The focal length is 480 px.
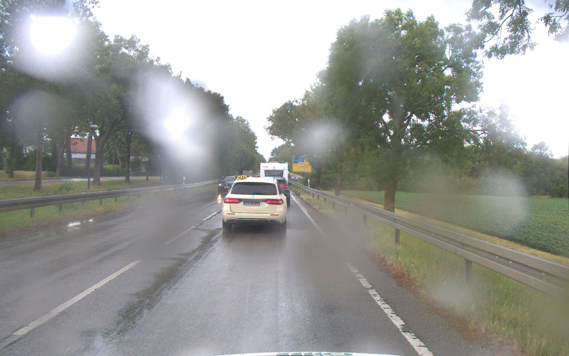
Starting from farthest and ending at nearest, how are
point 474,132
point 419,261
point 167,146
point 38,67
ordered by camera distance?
point 167,146
point 38,67
point 474,132
point 419,261

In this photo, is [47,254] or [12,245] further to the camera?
[12,245]

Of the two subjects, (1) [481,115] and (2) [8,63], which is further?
(2) [8,63]

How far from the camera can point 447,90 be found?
1949cm

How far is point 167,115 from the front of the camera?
43115 mm

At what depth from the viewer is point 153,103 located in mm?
44121

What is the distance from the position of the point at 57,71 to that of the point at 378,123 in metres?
21.4

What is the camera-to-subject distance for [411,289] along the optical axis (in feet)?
22.0

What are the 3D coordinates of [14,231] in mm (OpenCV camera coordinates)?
(-6935, 1348, 12078)

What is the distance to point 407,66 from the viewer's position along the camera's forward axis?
19.5 m

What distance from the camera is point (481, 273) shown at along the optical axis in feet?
24.9

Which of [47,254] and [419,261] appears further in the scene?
[47,254]

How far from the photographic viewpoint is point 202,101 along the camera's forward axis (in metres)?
51.5

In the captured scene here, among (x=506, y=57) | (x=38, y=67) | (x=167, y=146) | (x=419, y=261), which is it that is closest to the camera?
(x=419, y=261)

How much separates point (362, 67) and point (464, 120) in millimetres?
4664

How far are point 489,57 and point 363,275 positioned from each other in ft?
17.2

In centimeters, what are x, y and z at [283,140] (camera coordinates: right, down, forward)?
(-67, -412, 6011)

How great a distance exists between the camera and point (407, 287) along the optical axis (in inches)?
271

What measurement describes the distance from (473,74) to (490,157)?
4.69 meters

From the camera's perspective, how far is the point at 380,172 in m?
21.0

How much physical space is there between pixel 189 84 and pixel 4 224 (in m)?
39.8

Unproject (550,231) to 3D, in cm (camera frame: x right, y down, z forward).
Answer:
(1451, 299, 2655)

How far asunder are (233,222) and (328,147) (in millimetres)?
29230
